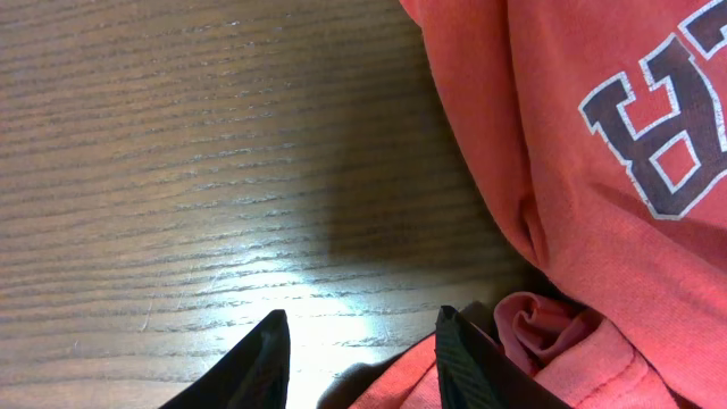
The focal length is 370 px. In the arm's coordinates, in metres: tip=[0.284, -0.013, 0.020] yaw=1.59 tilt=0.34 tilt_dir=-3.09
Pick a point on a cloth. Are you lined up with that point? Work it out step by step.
Cloth: at (582, 83)
Spot straight below the gripper: (361, 294)
Error right in the picture: about 0.063 m
Error up in the picture: about 0.068 m
Picture right, in the arm's axes = (cos(yaw), sin(yaw)) = (cos(1.59), sin(1.59)) = (-0.019, 1.000)
Picture up, in the arm's axes = (-sin(yaw), cos(yaw)) = (-1.000, -0.019)
Move = error right * picture right + error up * picture up = 0.063 * (-0.019, 1.000) + 0.068 * (-1.000, -0.019) = (-0.069, 0.062) m
Target = tip + move = (0.284, -0.013) + (-0.069, 0.062) = (0.215, 0.049) m
Length of the move = sqrt((-0.069)^2 + 0.062^2) = 0.093 m
Lined up (within 0.02 m)? 0.093 >= 0.02, so no
